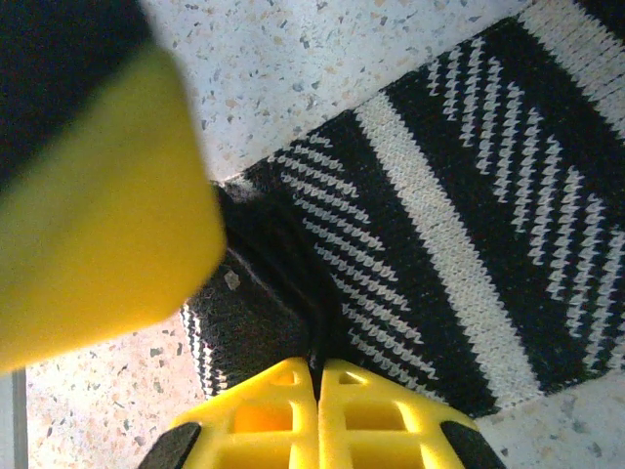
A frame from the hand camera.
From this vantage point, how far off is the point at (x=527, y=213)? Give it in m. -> About 0.087 meters
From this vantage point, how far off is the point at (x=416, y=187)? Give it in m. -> About 0.097 meters
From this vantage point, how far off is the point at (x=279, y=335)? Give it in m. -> About 0.101 meters
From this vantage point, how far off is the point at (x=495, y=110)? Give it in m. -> About 0.094 meters
